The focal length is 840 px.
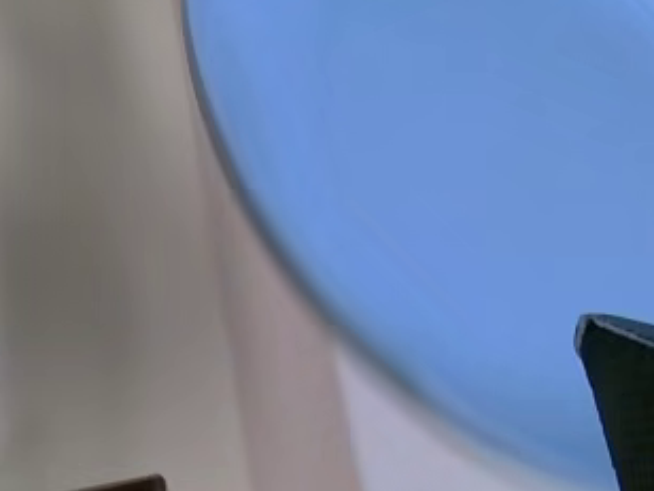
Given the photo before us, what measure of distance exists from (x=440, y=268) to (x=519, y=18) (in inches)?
3.99

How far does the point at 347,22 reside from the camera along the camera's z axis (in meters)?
0.226

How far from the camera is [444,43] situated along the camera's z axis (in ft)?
0.792

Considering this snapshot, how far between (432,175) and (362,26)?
0.046 meters

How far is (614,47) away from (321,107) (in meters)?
0.116

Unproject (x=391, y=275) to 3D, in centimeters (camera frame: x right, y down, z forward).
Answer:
(1.4, 0.7, 18.7)

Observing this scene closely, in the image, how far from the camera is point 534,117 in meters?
0.243

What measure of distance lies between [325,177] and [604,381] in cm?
10.0

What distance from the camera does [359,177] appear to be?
0.200 m

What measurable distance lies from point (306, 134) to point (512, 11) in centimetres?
9.8

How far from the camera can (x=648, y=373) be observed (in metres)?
0.093

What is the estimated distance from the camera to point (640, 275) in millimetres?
227

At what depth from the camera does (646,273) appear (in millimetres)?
228

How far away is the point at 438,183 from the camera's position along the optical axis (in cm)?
21.2

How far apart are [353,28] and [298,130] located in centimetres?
4.5

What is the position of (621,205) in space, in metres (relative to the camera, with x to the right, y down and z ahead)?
(0.078, -0.011, 0.240)

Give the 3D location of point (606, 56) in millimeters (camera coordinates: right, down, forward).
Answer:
(83, -57, 271)

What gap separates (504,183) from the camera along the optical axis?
224 mm
